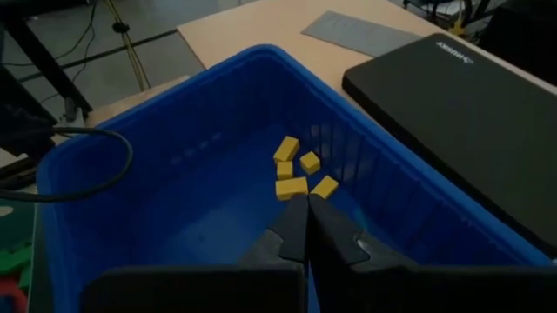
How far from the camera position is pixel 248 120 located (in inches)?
24.11

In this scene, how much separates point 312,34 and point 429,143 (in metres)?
0.562

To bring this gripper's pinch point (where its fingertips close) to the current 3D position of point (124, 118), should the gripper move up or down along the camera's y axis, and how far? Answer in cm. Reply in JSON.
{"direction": "up", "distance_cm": 8.2}

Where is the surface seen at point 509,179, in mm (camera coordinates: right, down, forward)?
(416, 40, 506)

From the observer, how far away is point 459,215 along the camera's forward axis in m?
0.313

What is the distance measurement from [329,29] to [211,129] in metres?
0.615

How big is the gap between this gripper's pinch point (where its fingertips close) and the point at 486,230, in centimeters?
28.5

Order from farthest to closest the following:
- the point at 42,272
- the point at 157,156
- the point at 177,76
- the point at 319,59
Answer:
1. the point at 177,76
2. the point at 319,59
3. the point at 157,156
4. the point at 42,272

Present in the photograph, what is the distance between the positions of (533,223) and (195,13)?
116.64 inches

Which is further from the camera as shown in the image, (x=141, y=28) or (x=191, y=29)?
(x=141, y=28)

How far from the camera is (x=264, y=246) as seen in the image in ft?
0.216

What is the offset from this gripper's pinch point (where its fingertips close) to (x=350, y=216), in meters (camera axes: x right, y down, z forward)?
(0.117, 0.089, 0.408)

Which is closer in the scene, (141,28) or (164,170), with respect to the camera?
(164,170)

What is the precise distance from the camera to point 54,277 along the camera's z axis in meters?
0.334

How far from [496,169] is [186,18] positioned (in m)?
2.816

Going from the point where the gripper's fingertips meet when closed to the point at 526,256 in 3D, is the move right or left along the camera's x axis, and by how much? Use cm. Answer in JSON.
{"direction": "right", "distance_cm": 22.8}

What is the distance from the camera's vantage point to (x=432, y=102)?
2.118 ft

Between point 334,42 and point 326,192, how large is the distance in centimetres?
57.0

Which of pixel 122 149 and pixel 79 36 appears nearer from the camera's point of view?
pixel 122 149

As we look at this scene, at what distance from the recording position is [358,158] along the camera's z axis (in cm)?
44.3

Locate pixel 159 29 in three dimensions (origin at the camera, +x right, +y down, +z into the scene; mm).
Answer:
(-1104, -1172, 2550)

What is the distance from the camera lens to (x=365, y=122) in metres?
0.397

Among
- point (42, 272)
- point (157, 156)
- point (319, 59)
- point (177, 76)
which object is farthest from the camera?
point (177, 76)

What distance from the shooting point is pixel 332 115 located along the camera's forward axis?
0.441 metres

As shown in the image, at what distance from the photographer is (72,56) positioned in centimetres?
235.2

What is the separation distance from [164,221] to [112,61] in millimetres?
2272

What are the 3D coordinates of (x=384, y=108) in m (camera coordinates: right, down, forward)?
(0.237, -0.113, 0.644)
